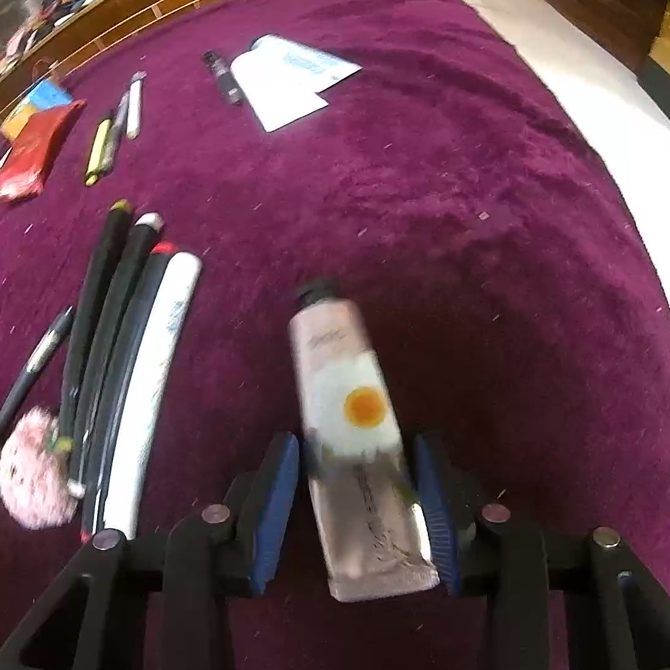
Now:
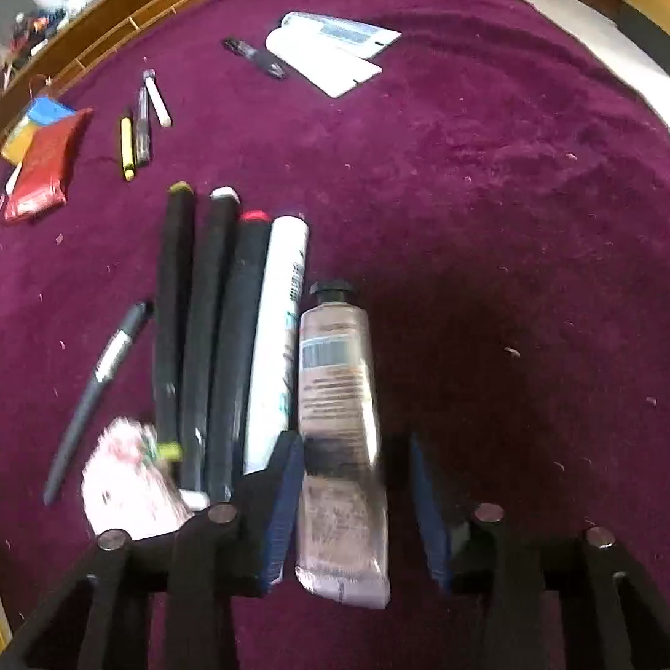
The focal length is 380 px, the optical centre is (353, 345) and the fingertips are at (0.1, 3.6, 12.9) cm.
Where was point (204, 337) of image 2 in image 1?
[102, 352]
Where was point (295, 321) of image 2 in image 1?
[172, 351]
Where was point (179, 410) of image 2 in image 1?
[76, 411]
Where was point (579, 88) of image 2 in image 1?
[518, 140]
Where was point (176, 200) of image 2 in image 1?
[113, 218]
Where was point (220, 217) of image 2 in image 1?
[138, 244]
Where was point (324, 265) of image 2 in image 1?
[207, 305]
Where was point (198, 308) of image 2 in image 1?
[104, 326]
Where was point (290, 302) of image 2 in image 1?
[169, 334]
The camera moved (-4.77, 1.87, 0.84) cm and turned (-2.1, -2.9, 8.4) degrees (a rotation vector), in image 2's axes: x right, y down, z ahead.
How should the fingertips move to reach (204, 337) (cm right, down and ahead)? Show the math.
In image 1: (102, 352)
Lens distortion: too large to triangulate
Depth by eye ≈ 14.9 cm
Right of the camera ≈ -6.2 cm
Down from the camera ≈ -0.3 cm
Offset = (right, down, depth) - fingertips = (-6.2, -0.3, 14.9) - (0.1, 3.6, 12.9) = (-6.3, -3.9, 2.0) cm
Would closing now pinch that exact spot? no
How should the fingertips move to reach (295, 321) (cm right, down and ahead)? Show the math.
In image 1: (172, 351)
Lens distortion: too large to triangulate
Depth by eye ≈ 14.5 cm
Right of the camera = (x - centre x) · depth / focal length = (295 - 353) · 14.5 / 380 = -2.2 cm
Down from the camera = (y - centre y) · depth / focal length = (321 - 345) · 14.5 / 380 = -0.9 cm
Offset = (right, down, depth) - fingertips = (-2.2, -0.9, 14.5) - (0.1, 3.6, 12.9) = (-2.3, -4.5, 1.6) cm
Would closing now pinch that exact spot? no
